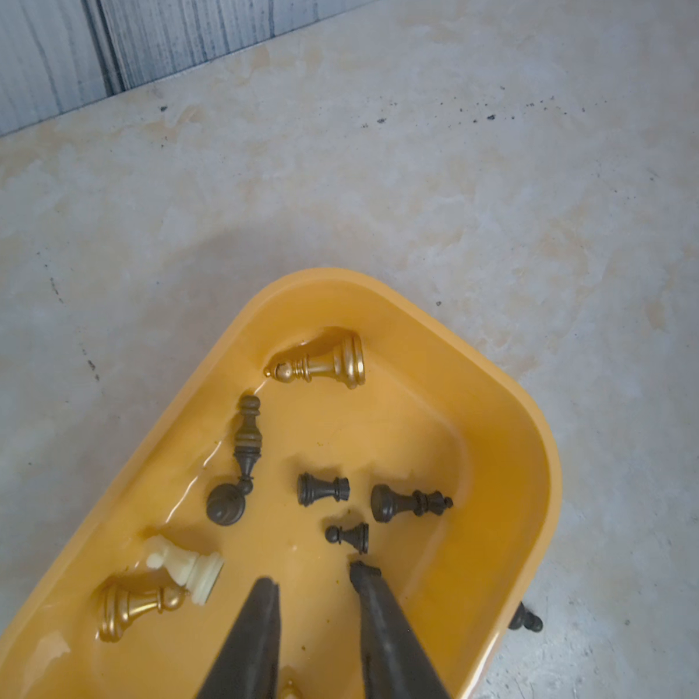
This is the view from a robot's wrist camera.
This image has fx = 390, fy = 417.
Project the fingertip-to-gold pawn near (x=123, y=605) vector onto the approach axis: how long is it?
1: 23.3 cm 2: 14.8 cm 3: 6.0 cm 4: 9.4 cm
3: 6.0 cm
I'm trying to aim at the gold pawn near (x=123, y=605) — tell me the sideways and up/down shift.
1: 9.0 cm right; 9.9 cm up 2: 9.0 cm left; 9.9 cm up 3: 9.0 cm right; 9.9 cm down 4: 9.0 cm left; 9.9 cm down
4: 9.0 cm left; 9.9 cm down
Tell me the along-axis distance from the gripper's tips to the glossy yellow storage box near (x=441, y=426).
1: 26.9 cm 2: 12.8 cm
2: 12.8 cm
Lateral offset, tool tip to the glossy yellow storage box?
1: 8.1 cm right 2: 8.1 cm left
1: 8.1 cm right
